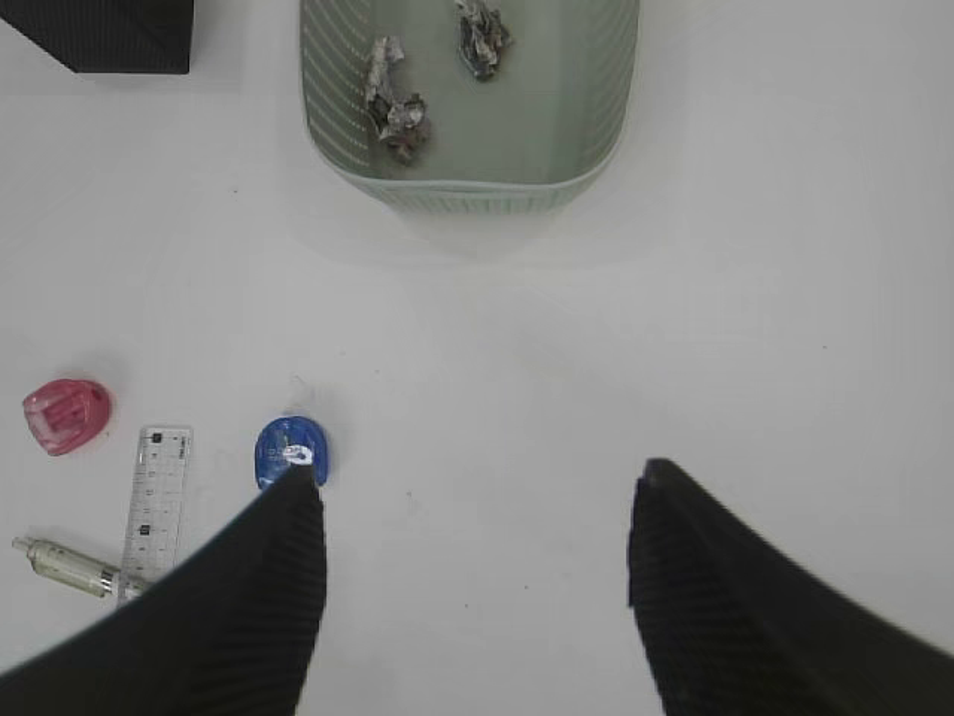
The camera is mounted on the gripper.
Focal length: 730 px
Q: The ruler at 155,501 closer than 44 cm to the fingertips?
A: Yes.
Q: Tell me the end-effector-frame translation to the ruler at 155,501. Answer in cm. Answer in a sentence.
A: Measured from the fingertips in the gripper's own frame, the ruler at 155,501 lies 17.2 cm left, 18.3 cm down and 23.8 cm forward.
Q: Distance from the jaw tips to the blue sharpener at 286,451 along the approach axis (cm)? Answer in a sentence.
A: Counting only the direction the gripper points, the blue sharpener at 286,451 is ahead of the jaw tips by 23.4 cm.
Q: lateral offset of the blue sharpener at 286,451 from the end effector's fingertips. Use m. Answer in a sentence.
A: The left/right gap between the gripper fingers and the blue sharpener at 286,451 measures 0.096 m left.
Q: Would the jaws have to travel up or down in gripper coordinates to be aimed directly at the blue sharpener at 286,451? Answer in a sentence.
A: To aim directly at the blue sharpener at 286,451, the end effector must shift, in its own frame, down.
